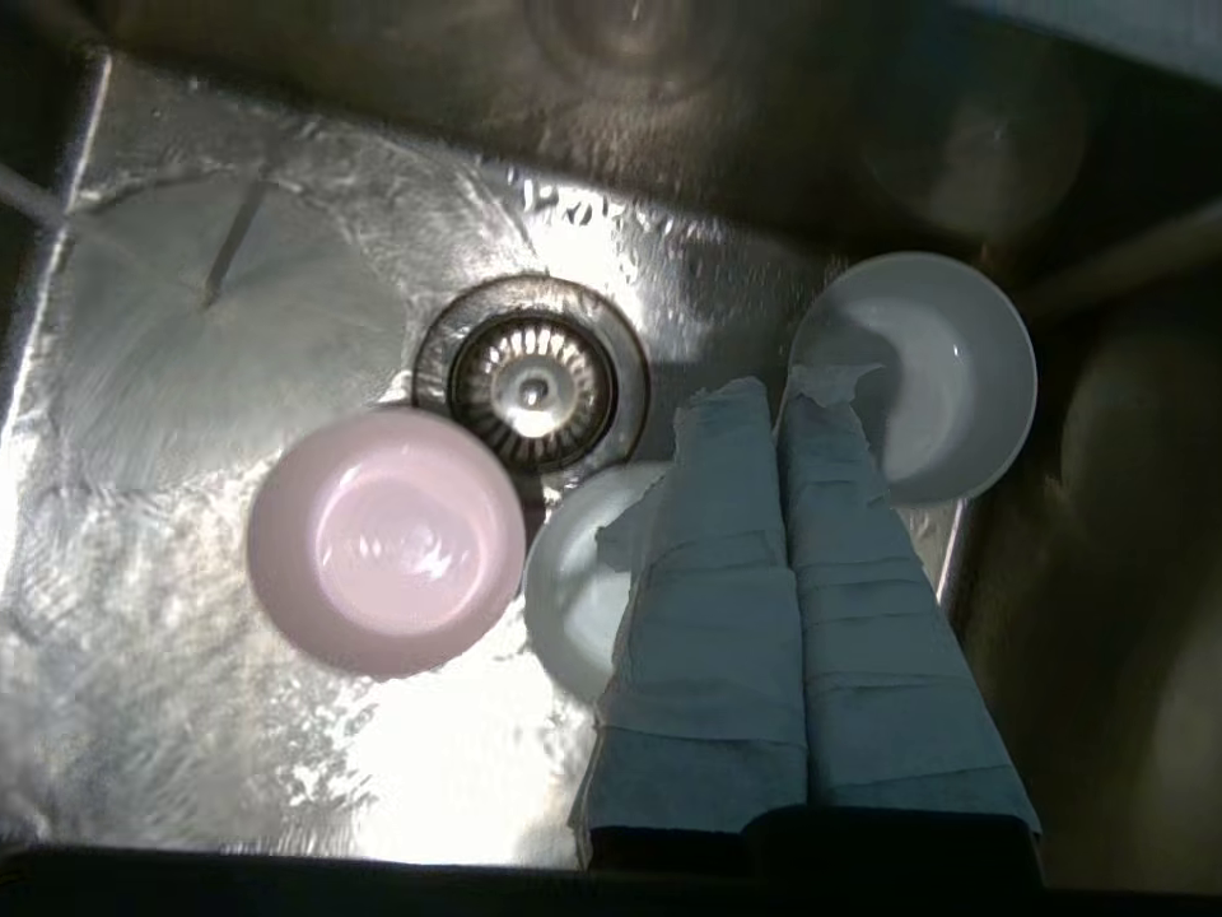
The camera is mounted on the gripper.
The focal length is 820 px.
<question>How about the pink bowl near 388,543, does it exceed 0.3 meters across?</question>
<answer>no</answer>
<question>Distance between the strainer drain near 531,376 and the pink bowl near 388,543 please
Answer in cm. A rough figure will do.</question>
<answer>11 centimeters</answer>
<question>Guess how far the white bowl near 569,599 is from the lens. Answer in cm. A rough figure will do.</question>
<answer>41 centimeters</answer>
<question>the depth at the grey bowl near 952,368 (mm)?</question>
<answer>429 millimeters</answer>
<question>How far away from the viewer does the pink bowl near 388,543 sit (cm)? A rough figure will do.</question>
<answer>41 centimeters</answer>
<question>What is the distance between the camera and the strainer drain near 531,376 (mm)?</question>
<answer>422 millimeters</answer>
